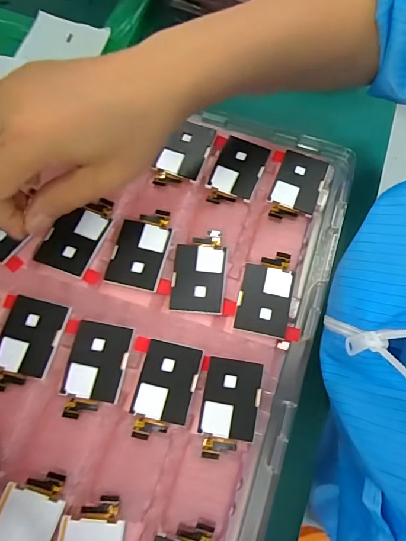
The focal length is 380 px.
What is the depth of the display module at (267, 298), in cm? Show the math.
Edge pixels: (277, 257), (261, 334)
Real size ≈ 5.3 cm
Size in the image = √((277 - 261)² + (334 - 257)²) = 79 px
Distance = focal length · real size / size in the image = 380 · 5.3 / 79 = 25.5 cm
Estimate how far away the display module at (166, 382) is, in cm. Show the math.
Edge pixels: (178, 344), (155, 422)
Real size ≈ 5.0 cm
Size in the image = √((178 - 155)² + (422 - 344)²) = 81 px
Distance = focal length · real size / size in the image = 380 · 5.0 / 81 = 23.5 cm
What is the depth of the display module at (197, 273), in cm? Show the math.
Edge pixels: (209, 231), (202, 313)
Real size ≈ 5.7 cm
Size in the image = √((209 - 202)² + (313 - 231)²) = 82 px
Distance = focal length · real size / size in the image = 380 · 5.7 / 82 = 26.4 cm
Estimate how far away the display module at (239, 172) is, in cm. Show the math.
Edge pixels: (245, 140), (219, 200)
Real size ≈ 4.9 cm
Size in the image = √((245 - 219)² + (200 - 140)²) = 65 px
Distance = focal length · real size / size in the image = 380 · 4.9 / 65 = 28.6 cm
